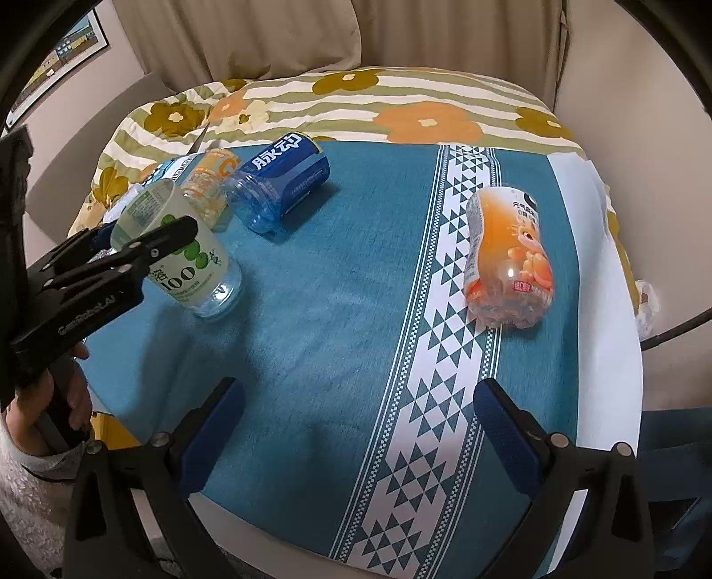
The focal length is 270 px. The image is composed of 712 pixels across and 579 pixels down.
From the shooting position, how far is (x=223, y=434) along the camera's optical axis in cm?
8.2

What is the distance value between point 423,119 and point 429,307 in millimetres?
665

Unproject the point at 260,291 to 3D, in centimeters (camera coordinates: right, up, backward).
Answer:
(-7.9, 1.0, -21.7)

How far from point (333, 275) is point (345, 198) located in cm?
8.7

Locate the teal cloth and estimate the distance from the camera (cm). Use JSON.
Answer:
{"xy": [312, 312], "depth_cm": 20.1}

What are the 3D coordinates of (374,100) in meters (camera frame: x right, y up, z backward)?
(0.055, 0.630, -0.679)

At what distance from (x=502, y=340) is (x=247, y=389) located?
0.185 m

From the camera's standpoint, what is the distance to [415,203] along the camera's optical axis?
23.4 cm

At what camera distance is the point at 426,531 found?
0.400 feet

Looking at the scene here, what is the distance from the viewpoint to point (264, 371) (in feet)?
0.610

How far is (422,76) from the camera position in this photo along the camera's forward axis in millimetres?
713

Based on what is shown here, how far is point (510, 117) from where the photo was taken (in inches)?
22.86

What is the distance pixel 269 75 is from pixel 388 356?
64.89 inches

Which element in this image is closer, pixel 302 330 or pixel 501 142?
pixel 302 330

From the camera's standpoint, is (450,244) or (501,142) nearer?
(450,244)

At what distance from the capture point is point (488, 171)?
243 mm

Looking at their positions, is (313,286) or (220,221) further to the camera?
(220,221)

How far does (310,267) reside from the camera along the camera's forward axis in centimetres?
21.9
